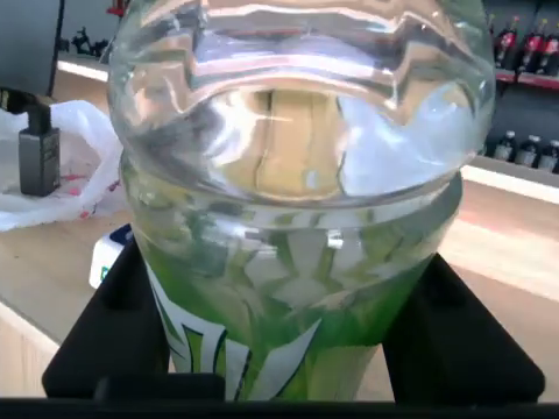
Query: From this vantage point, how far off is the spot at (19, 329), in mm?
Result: 326 mm
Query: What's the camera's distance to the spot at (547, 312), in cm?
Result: 55.3 cm
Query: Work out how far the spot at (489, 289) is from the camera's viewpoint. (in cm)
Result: 57.7 cm
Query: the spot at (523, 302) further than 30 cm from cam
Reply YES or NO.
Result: YES
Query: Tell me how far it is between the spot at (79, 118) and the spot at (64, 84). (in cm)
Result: 38.8 cm
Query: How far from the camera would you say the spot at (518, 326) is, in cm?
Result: 50.8 cm
